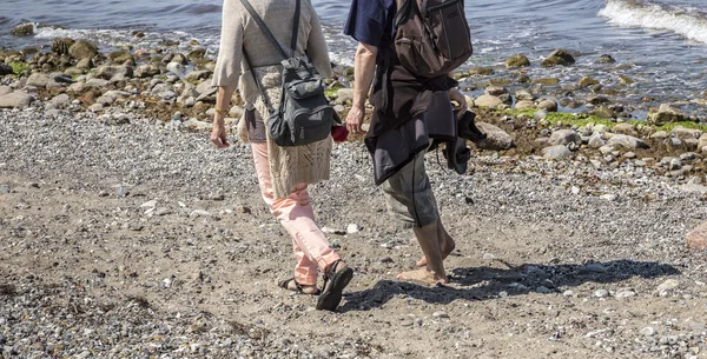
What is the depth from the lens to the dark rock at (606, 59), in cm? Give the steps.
Edges: (594, 60), (615, 60)
Physical size parallel to the image plane ≈ 34.8 cm
Size in the image = 615 - 594 = 21 px
Focal length ≈ 960 px
Depth = focal length * physical size / size in the image = 960 * 34.8 / 21 = 1590.9 cm
